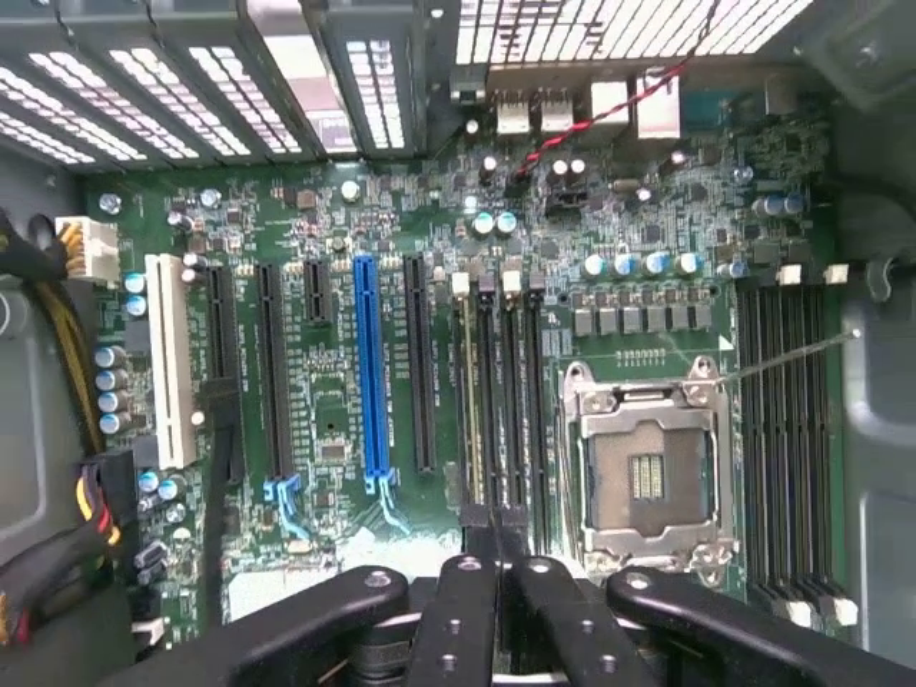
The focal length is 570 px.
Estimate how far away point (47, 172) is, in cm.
22.2
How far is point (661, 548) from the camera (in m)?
0.244
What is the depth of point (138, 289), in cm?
22.9
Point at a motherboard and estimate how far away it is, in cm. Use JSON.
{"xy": [361, 358], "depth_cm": 23.5}
